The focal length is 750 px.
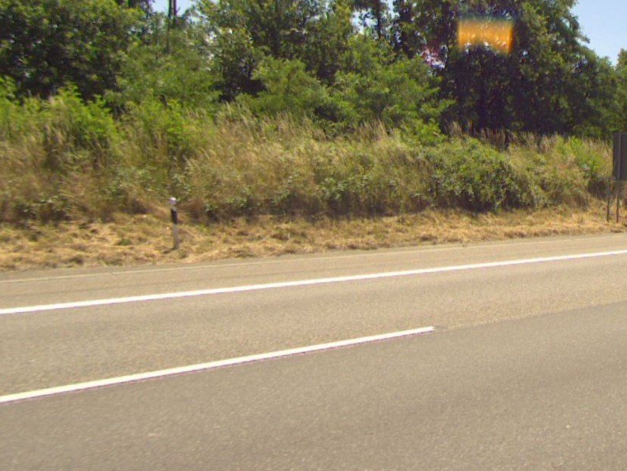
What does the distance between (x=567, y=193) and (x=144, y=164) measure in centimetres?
1358

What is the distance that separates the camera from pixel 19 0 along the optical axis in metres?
24.6

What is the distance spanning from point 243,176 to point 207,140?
1504 millimetres

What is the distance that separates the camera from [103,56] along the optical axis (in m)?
27.9

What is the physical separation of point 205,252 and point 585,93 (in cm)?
2747

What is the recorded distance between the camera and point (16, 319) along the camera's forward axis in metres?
8.64

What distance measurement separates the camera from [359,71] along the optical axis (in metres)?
30.4

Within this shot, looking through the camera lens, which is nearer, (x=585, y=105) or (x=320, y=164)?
(x=320, y=164)

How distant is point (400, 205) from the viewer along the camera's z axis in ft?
64.4

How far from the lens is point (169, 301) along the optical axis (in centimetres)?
973

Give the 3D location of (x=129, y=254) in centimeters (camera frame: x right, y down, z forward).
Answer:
(-322, 30, 1408)

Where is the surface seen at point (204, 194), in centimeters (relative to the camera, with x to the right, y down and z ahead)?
(-230, -87, 1675)

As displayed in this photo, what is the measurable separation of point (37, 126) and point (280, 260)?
20.2 ft

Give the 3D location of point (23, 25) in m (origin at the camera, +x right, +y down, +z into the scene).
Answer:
(-9.19, -6.53, 25.31)

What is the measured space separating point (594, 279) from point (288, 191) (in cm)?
860

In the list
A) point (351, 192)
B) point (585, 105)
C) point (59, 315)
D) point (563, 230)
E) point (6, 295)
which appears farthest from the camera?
point (585, 105)

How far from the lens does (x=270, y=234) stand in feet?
54.1

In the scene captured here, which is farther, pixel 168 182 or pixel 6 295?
pixel 168 182

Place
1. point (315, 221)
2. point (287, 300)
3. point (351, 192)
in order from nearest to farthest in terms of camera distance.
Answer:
point (287, 300) → point (315, 221) → point (351, 192)

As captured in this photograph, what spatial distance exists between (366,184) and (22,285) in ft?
32.7

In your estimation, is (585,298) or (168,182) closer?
(585,298)

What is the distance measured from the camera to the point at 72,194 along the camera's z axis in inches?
610

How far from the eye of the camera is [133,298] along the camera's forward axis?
1044 cm
